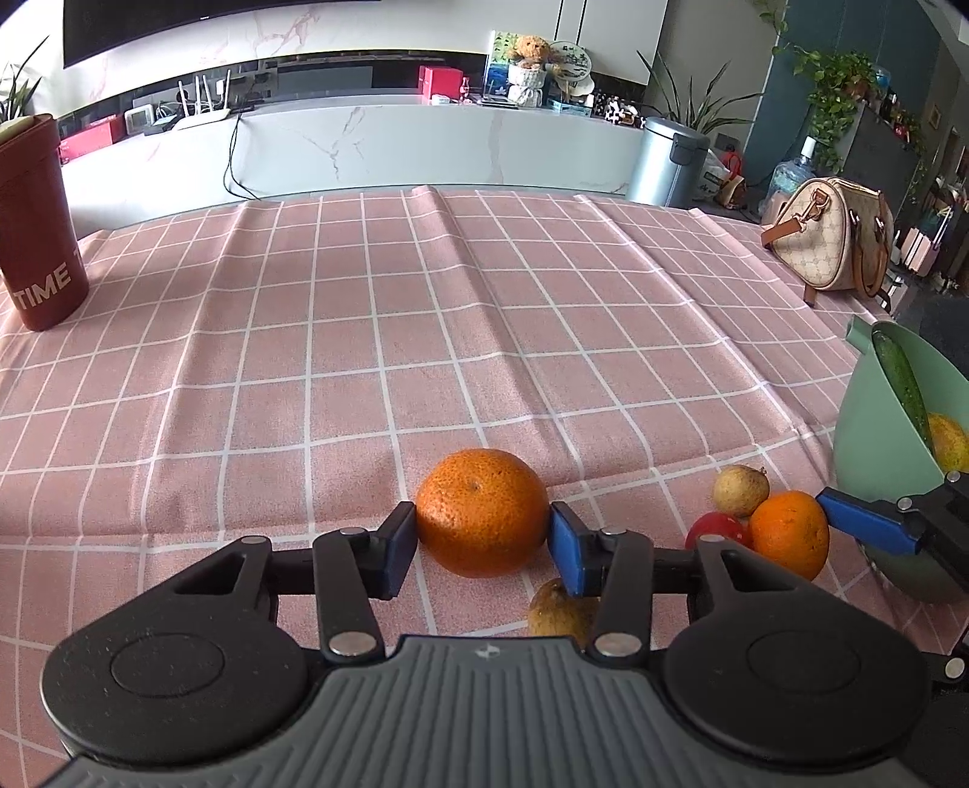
Input: From this view, does the orange near (x=482, y=504) appear wider than 0.02 meters? Return JSON.
Output: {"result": true}
Input: I need the orange near (x=482, y=504) at the beige handbag. Do I move it left or right in the picture? Return JSON.
Output: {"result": "right"}
Input: With respect to the image's vertical axis, is the beige handbag displaced down or up from the orange near (x=482, y=504)? Return JSON.
Output: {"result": "up"}
Input: Look at the beige handbag. Is the orange near (x=482, y=504) closer to the camera than that, or farther? Return JSON.
Output: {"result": "closer"}
